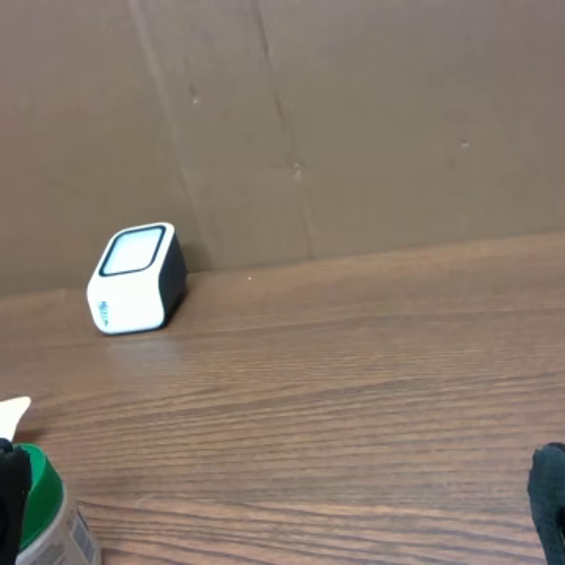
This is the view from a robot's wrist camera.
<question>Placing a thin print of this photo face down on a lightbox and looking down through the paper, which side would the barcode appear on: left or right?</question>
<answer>Right</answer>
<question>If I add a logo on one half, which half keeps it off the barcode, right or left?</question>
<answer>Right</answer>
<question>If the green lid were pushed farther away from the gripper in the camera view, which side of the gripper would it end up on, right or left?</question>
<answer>Left</answer>
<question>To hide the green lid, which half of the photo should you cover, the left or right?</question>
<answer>Left</answer>
